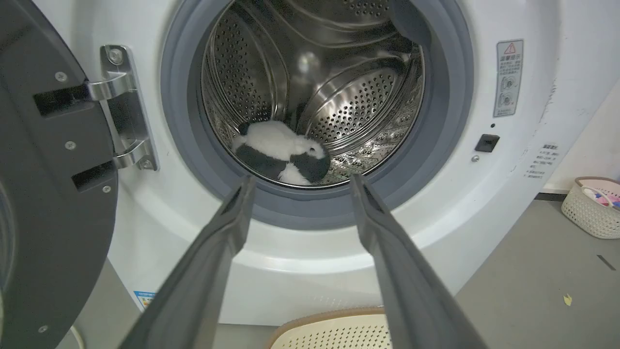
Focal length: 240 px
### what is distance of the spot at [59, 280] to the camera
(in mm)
The depth is 224 millimeters.

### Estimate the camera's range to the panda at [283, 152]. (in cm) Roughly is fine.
Maybe 48 centimeters.

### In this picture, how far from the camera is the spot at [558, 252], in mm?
777 millimeters from the camera.

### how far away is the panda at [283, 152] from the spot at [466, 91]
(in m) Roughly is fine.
Close to 0.32 meters.

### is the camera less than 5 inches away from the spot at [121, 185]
no

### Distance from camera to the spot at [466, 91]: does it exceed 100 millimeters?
yes

